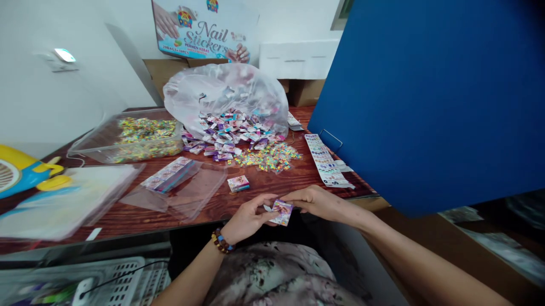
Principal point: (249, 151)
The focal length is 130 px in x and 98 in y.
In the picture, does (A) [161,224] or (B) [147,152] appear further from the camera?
(B) [147,152]

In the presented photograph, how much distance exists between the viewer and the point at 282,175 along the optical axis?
1.576ft

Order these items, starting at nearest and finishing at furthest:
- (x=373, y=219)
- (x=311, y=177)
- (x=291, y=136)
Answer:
(x=373, y=219) < (x=311, y=177) < (x=291, y=136)

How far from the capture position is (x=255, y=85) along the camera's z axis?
2.128 ft

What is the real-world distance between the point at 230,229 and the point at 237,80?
2.731 ft

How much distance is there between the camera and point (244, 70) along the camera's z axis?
0.723 meters

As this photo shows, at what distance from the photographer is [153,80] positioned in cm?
83.8

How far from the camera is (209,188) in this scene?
44.1 cm

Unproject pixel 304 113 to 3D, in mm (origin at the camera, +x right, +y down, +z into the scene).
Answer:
(399, -369, 978)

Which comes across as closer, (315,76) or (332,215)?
(332,215)

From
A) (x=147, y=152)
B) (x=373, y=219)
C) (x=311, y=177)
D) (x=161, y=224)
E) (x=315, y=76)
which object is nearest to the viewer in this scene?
(x=373, y=219)

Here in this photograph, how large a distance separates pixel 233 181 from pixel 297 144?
39.7 centimetres

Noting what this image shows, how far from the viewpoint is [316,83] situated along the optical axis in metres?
0.932

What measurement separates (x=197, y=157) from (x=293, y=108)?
0.932m

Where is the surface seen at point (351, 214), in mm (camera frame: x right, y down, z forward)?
(162, 133, 215)

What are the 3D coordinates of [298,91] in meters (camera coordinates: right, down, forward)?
(0.362, -0.602, 1.003)

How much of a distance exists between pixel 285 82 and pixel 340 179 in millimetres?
932

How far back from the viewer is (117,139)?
24.40 inches

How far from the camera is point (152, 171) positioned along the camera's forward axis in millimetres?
506

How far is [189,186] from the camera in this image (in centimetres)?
46.0

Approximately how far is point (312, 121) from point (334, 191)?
18.37 inches

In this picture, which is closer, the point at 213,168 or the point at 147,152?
the point at 213,168

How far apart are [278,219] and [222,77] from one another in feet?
2.866
